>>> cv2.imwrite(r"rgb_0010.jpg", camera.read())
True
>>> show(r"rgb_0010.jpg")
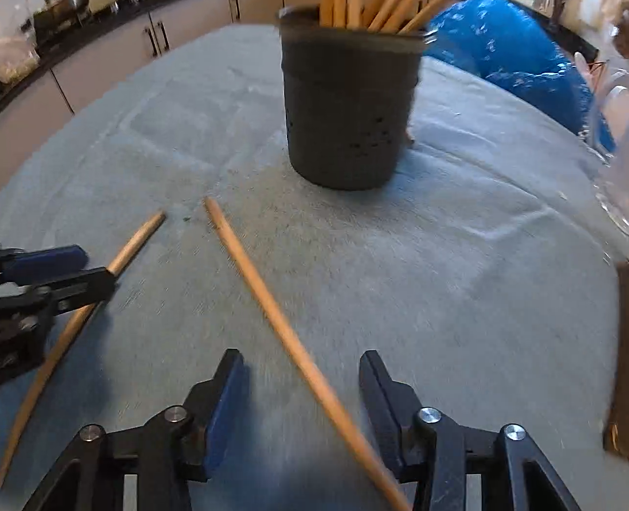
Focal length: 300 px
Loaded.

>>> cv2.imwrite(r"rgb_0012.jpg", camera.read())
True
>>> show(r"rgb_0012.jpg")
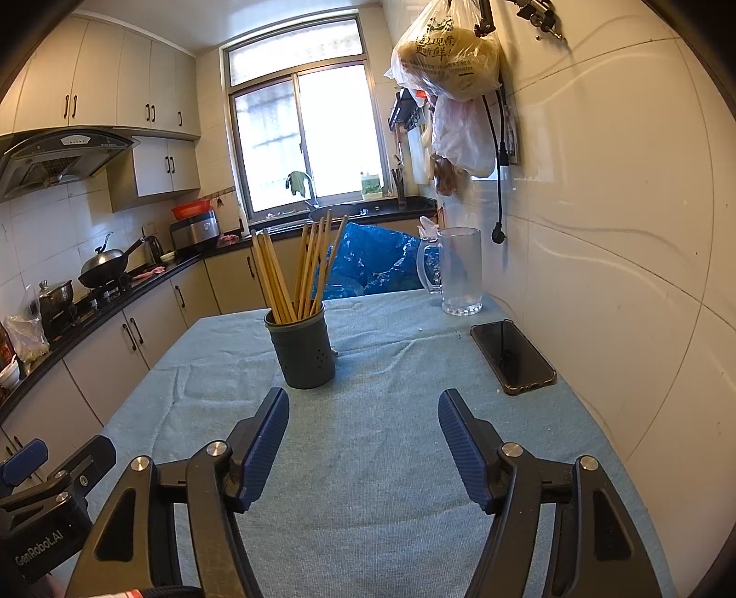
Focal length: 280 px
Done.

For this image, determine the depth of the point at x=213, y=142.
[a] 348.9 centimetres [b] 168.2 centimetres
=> b
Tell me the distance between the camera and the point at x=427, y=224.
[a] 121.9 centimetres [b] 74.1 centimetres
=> a
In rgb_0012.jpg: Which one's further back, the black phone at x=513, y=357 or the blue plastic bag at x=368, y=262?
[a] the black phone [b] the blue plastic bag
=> b
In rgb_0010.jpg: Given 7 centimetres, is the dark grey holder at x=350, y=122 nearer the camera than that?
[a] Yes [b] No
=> b
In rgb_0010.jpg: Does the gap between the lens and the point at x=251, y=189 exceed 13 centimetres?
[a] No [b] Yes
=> b
